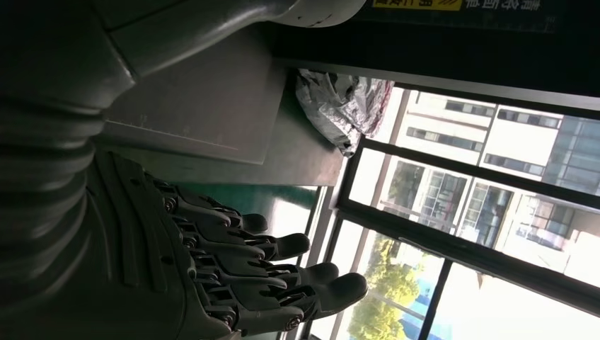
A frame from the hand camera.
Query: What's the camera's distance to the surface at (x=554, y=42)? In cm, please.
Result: Maybe 28.0 cm.
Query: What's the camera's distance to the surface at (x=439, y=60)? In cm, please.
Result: Maybe 32.6 cm.
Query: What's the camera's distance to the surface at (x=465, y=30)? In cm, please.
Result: Maybe 31.5 cm.
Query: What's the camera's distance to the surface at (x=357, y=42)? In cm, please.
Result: Maybe 37.0 cm.
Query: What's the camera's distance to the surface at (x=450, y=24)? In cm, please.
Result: Maybe 32.2 cm.
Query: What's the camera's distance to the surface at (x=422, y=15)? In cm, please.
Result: Maybe 33.6 cm.
